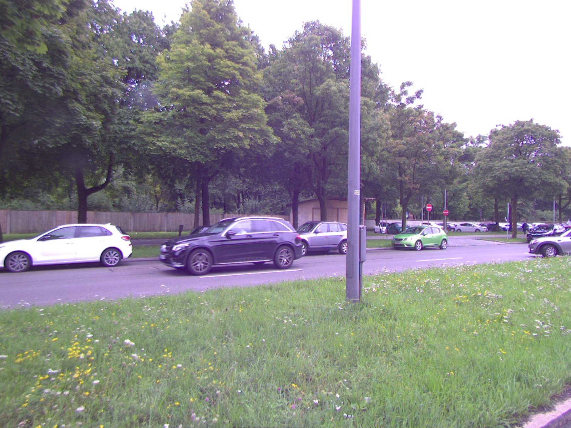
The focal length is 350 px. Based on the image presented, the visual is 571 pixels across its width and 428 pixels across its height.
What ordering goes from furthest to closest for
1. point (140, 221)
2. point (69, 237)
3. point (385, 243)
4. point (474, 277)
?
point (140, 221), point (385, 243), point (69, 237), point (474, 277)

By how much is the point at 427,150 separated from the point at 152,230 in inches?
860

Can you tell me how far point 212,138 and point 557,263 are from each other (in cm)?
1255

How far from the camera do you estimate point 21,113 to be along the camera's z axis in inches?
442

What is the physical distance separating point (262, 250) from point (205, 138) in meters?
6.59

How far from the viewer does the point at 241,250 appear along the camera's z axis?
10438 millimetres

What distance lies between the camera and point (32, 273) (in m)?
9.92

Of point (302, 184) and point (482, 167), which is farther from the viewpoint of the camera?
point (482, 167)

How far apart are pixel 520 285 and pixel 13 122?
642 inches

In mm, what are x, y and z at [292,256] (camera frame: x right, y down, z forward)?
(199, 1352, 11647)

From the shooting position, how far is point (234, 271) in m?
9.96

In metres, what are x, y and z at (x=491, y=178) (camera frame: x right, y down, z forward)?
(19.37, -3.18, 34.11)

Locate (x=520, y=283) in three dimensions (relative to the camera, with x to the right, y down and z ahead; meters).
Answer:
(4.53, 1.29, 7.00)

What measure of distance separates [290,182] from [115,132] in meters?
13.4

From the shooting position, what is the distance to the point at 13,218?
27.0m

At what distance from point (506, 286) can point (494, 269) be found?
5.45ft

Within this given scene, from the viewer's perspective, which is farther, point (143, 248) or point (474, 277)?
point (143, 248)

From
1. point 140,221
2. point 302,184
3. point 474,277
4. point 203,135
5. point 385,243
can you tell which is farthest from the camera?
point 140,221

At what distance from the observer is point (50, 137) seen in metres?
11.2

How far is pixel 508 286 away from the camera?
6.12m

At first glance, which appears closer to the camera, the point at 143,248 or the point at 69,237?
the point at 69,237

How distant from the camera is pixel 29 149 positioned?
726 inches

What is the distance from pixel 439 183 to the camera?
2446 cm
